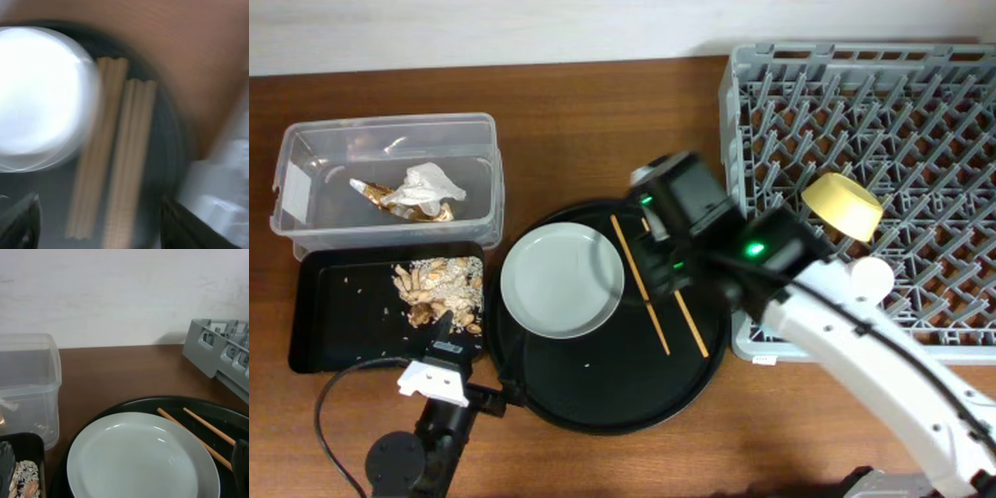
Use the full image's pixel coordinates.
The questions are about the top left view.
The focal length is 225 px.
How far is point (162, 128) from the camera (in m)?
0.306
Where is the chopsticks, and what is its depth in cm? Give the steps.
Position in the image: (117, 152)
Edges: (113, 163), (143, 167)
Apparent size = √((143 - 113)² + (167 - 163)²) = 30 px
Actual size ≈ 4.1 cm
Depth = focal length × actual size / apparent size = 225 × 4.1 / 30 = 30.7 cm
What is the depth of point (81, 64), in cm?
31.1
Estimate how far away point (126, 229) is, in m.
0.293
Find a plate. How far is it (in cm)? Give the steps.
Position in the image: (14, 97)
Edges: (13, 27), (13, 172)
Apparent size = 172 - 27 = 145 px
Actual size ≈ 19.3 cm
Depth = focal length × actual size / apparent size = 225 × 19.3 / 145 = 29.9 cm
